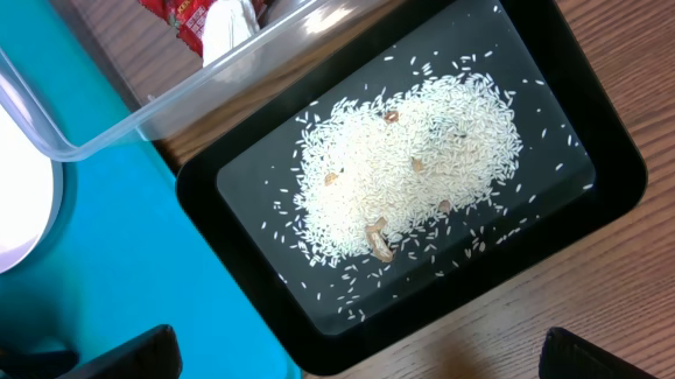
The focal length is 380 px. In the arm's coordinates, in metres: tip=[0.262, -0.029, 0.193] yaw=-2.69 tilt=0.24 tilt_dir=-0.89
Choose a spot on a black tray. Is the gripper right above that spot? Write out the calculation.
Black tray: pixel (585, 192)
Spot straight below the gripper: (374, 203)
Offset right in the picture ≈ 0.158 m
Offset up in the picture ≈ 0.009 m
Picture right, in the arm's axes = (cos(yaw), sin(yaw)) = (cos(-2.69), sin(-2.69)) = (-0.900, -0.436)
Picture up, in the arm's axes = (-sin(yaw), cos(yaw)) = (0.436, -0.900)
Move = offset right · picture right + offset up · picture up = 0.158 · (-0.900, -0.436) + 0.009 · (0.436, -0.900) = (-0.138, -0.077) m
Goal = tip + move = (0.262, -0.029) + (-0.138, -0.077) = (0.124, -0.106) m
Length of the move = √((-0.138)² + (-0.077)²) = 0.158 m
Lined up (within 0.02 m)? 0.158 ≥ 0.02, so no
